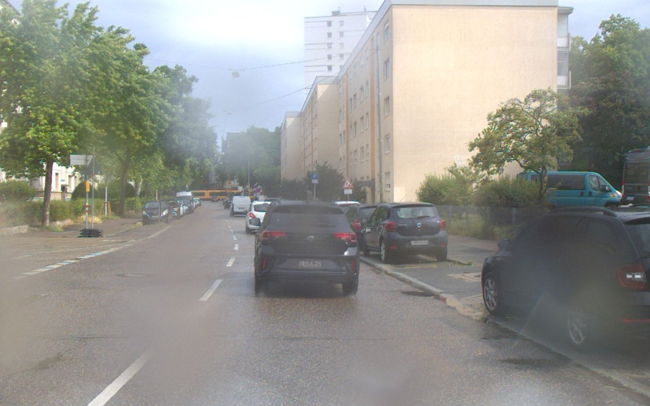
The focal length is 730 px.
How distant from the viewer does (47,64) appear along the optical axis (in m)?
32.4

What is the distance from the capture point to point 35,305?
10.5 meters

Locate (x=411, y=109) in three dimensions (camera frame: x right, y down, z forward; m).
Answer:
(6.39, -6.55, 54.09)

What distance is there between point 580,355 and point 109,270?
1097cm

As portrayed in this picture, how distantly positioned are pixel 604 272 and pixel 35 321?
6.79 metres

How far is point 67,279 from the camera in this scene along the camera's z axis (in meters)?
14.1

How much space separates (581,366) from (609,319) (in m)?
0.55

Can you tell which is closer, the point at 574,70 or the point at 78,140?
the point at 78,140

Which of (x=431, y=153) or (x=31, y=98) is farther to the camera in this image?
(x=431, y=153)

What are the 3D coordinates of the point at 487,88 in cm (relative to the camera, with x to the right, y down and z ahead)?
(1208, -810, 5464)

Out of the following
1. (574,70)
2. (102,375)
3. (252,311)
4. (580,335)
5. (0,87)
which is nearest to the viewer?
(102,375)

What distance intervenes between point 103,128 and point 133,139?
152 cm

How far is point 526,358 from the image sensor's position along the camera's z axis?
292 inches

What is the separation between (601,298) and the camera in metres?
7.26

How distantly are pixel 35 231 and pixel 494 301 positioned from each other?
2851 cm

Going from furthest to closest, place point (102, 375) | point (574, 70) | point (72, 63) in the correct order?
1. point (574, 70)
2. point (72, 63)
3. point (102, 375)

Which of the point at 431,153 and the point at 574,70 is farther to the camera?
the point at 574,70

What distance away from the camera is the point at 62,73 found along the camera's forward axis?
34.6 metres

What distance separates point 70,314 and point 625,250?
22.9ft

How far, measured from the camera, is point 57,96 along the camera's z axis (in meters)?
34.4

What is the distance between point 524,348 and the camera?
26.0 feet

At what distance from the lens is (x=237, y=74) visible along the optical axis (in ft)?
146

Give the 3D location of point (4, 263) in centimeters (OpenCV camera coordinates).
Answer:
(-780, 140, 1760)
